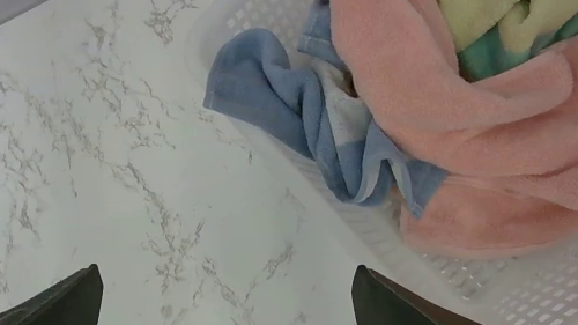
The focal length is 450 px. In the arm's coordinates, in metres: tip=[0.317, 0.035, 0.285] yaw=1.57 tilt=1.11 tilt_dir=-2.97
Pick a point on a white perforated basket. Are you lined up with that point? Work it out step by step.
White perforated basket: pixel (541, 298)
Going straight down, the gripper lands at: (327, 300)
Offset right in the image ≈ 0.153 m
Offset up in the image ≈ -0.002 m
Image right, in the arm's axes = (cos(yaw), sin(yaw)) = (cos(1.57), sin(1.57)) = (0.001, 1.000)
Image up, in the arm's axes = (-sin(yaw), cos(yaw)) = (-1.000, 0.001)
Move = offset right × image right + offset up × image up = 0.153 × (0.001, 1.000) + (-0.002) × (-1.000, 0.001) = (0.002, 0.153) m
New position = tip + move = (0.317, 0.035) + (0.002, 0.153) = (0.319, 0.188) m
Distance to move = √(0.002² + 0.153²) = 0.153 m
Lined up (within 0.02 m)? 0.153 ≥ 0.02, so no
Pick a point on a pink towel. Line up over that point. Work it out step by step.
Pink towel: pixel (518, 131)
Going straight down, the gripper lands at: (327, 300)
Offset right in the image ≈ 0.143 m
Offset up in the image ≈ 0.108 m
Image right, in the arm's axes = (cos(yaw), sin(yaw)) = (cos(1.57), sin(1.57)) = (0.001, 1.000)
Image up, in the arm's axes = (-sin(yaw), cos(yaw)) = (-1.000, 0.001)
Move = offset right × image right + offset up × image up = 0.143 × (0.001, 1.000) + 0.108 × (-1.000, 0.001) = (-0.108, 0.143) m
New position = tip + move = (0.317, 0.035) + (-0.108, 0.143) = (0.209, 0.178) m
Distance to move = √((-0.108)² + 0.143²) = 0.179 m
Already lined up (within 0.02 m)? 0.179 ≥ 0.02, so no
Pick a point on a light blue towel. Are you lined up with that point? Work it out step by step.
Light blue towel: pixel (303, 105)
Going straight down, the gripper lands at: (327, 300)
Offset right in the image ≈ 0.001 m
Offset up in the image ≈ 0.143 m
Image right, in the arm's axes = (cos(yaw), sin(yaw)) = (cos(1.57), sin(1.57)) = (0.001, 1.000)
Image up, in the arm's axes = (-sin(yaw), cos(yaw)) = (-1.000, 0.001)
Move = offset right × image right + offset up × image up = 0.001 × (0.001, 1.000) + 0.143 × (-1.000, 0.001) = (-0.143, 0.001) m
New position = tip + move = (0.317, 0.035) + (-0.143, 0.001) = (0.174, 0.036) m
Distance to move = √((-0.143)² + 0.001²) = 0.143 m
Lined up (within 0.02 m)? 0.143 ≥ 0.02, so no
